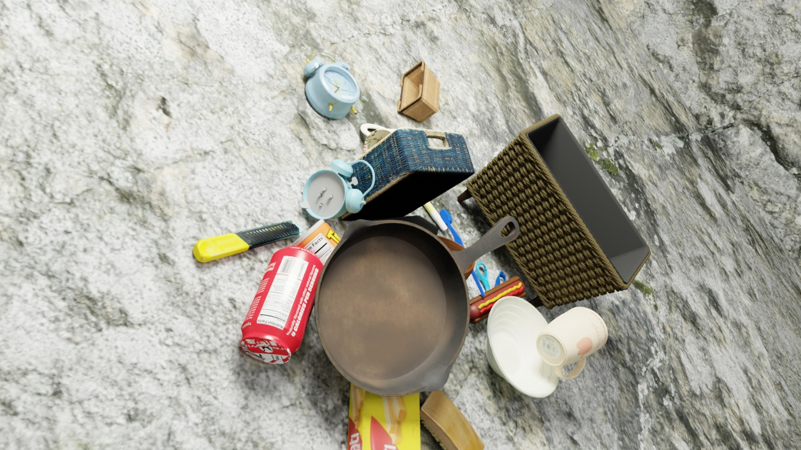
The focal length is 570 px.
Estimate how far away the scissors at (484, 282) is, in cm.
105.3
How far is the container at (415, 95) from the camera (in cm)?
115.2
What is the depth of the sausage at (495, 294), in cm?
101.6
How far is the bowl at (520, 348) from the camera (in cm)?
98.6
